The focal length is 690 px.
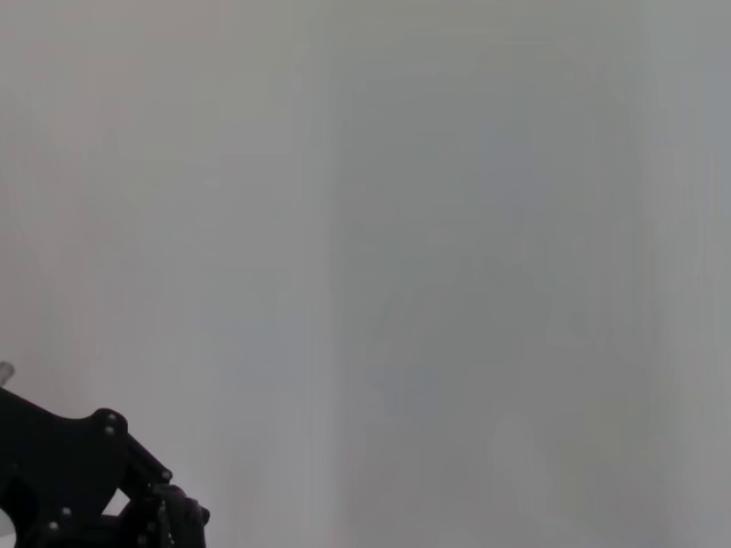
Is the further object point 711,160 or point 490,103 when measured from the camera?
point 490,103

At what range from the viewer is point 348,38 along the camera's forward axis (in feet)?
1.699

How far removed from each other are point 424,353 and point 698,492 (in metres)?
0.190

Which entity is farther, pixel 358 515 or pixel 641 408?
pixel 358 515

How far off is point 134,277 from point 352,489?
1.118ft

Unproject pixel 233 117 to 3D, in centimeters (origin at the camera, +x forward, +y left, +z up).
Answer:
(60.8, 12.2, 13.9)

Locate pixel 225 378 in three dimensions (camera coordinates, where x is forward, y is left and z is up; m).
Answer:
(0.642, 0.137, -0.095)

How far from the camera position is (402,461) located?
0.510 m

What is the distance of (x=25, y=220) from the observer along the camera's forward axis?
34.63 inches

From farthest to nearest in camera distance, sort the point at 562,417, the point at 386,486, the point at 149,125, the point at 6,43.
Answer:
the point at 6,43 → the point at 149,125 → the point at 386,486 → the point at 562,417

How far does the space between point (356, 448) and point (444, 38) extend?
0.309 meters

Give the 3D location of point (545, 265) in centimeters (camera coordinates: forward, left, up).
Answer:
(42.7, -10.6, 0.6)

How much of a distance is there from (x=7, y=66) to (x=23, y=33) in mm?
58

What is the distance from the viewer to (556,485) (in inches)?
16.98

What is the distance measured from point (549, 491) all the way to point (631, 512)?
0.164 feet

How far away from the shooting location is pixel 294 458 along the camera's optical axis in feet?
1.929

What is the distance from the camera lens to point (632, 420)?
399 millimetres

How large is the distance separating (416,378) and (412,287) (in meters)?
0.066

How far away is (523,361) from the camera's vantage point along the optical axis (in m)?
0.441

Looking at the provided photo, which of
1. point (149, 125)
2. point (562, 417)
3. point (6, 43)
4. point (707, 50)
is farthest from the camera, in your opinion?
point (6, 43)

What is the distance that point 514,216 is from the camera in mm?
438

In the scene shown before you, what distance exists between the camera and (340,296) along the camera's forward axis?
0.540 metres

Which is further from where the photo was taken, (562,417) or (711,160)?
(562,417)
